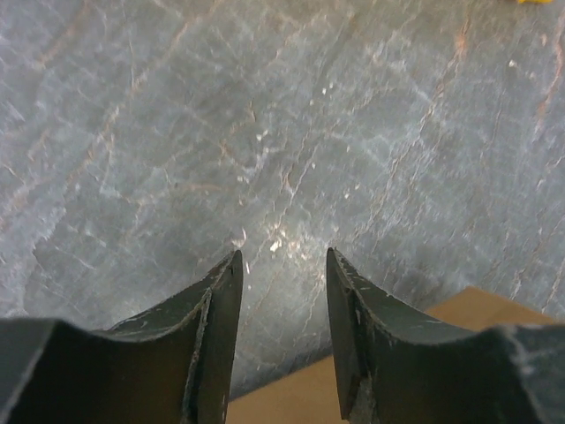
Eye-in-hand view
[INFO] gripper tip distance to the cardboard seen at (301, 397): 11 cm
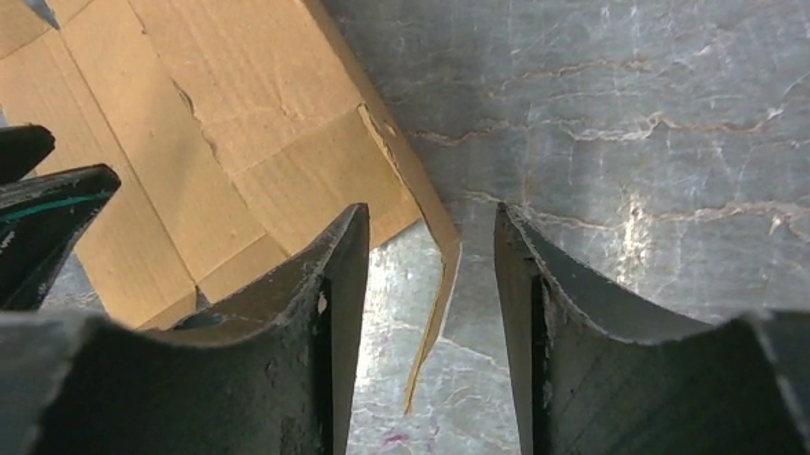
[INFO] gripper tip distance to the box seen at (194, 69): 9 cm
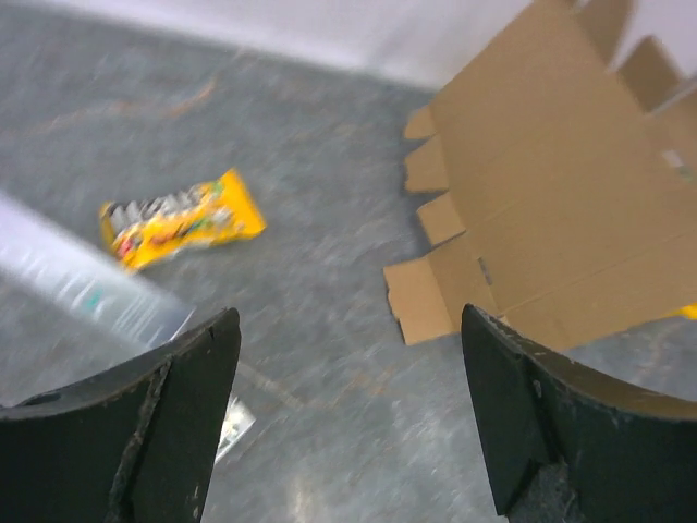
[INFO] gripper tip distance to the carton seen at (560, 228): 29 cm
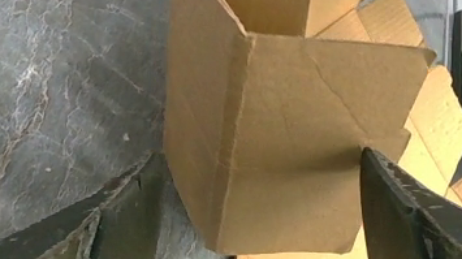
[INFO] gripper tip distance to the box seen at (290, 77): 3 cm
